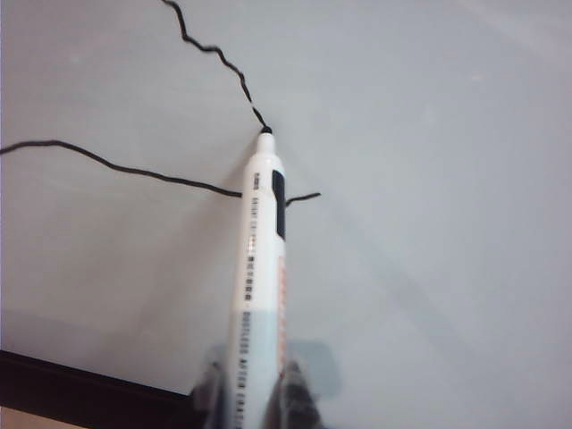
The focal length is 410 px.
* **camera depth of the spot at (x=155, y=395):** 285 mm.
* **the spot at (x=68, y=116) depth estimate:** 184 mm.
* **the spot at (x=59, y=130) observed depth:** 188 mm.
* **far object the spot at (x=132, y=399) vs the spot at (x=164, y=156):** The spot at (x=132, y=399).
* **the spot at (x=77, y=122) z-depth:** 184 mm.
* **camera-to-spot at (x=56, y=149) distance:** 194 mm.
